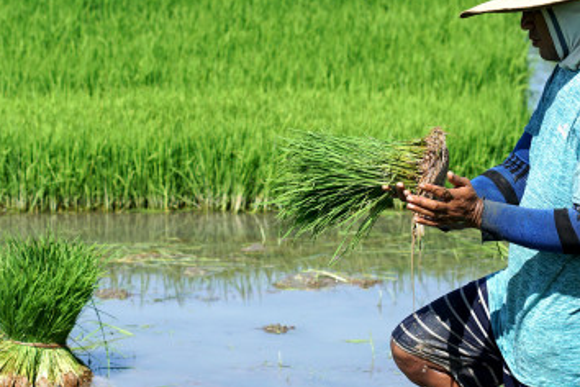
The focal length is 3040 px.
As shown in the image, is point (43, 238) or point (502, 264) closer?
point (43, 238)

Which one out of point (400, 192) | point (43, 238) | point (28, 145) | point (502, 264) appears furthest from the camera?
point (28, 145)

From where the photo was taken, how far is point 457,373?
7.78 m

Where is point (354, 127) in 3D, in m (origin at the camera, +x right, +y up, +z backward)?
(0.34, 0.35, -16.21)

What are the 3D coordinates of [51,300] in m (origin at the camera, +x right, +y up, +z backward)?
(-0.80, -0.36, -10.20)

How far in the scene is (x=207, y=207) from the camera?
51.8ft

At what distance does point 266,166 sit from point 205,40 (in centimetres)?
664

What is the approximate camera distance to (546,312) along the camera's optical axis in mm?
6901

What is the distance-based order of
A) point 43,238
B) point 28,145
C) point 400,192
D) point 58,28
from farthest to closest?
point 58,28, point 28,145, point 43,238, point 400,192

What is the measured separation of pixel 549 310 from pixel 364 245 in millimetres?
7399

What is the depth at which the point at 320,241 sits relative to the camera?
1445 centimetres

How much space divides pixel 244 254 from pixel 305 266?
50 cm

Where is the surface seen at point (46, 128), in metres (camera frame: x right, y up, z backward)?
(-1.28, 0.34, -16.04)

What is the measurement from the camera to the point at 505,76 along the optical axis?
1976 centimetres

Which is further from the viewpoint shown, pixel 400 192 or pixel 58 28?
pixel 58 28

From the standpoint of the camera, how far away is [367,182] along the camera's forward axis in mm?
7643

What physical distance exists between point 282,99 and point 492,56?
236 centimetres

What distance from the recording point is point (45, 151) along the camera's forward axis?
1572 cm

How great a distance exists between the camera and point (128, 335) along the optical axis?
11.4 m

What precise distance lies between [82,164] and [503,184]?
8.23m

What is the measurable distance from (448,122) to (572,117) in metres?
9.88

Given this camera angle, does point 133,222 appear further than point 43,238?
Yes

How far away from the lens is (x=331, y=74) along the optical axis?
20.0m
